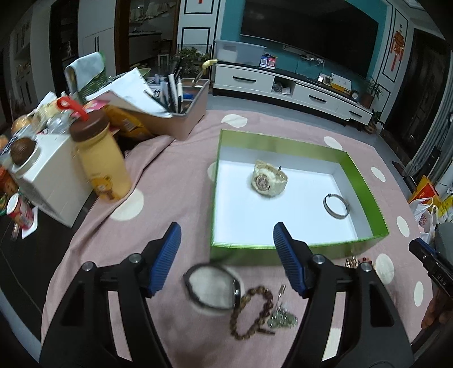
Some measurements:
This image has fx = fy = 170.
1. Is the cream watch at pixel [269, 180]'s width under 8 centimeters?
Yep
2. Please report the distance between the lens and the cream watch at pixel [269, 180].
26.9 centimeters
